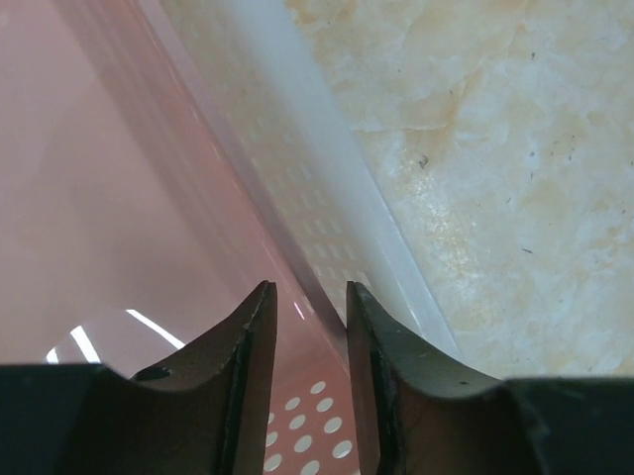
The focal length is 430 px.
Pick the nearer of the spot at pixel column 86, row 239 and the spot at pixel column 508, row 254.

the spot at pixel column 86, row 239

What distance separates the spot at pixel column 67, row 231 from the camera? (Unit: cm)

about 21.1 cm

Depth reading at the spot at pixel column 561, row 98? (Unit: cm)

about 24.5 cm

At what distance from the camera does the spot at pixel column 429, row 379 appear? (Unit: cm)

about 6.8 cm

Estimate the distance between the camera and the spot at pixel column 110, row 212. (Unit: cm)

about 21.3 cm

